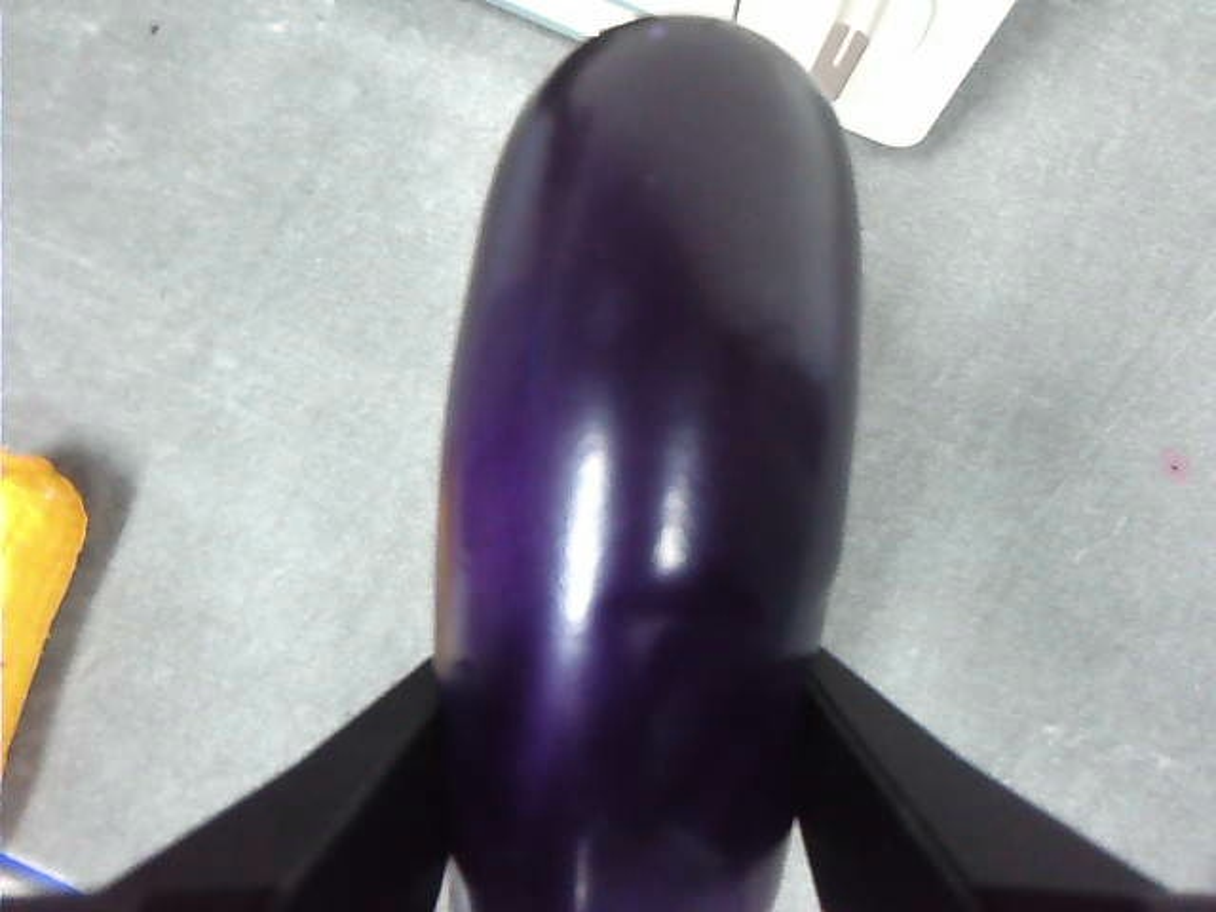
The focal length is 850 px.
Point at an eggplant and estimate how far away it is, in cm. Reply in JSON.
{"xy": [646, 475], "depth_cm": 7.8}
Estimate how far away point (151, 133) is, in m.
0.296
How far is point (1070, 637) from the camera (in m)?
0.274
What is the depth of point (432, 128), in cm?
29.9
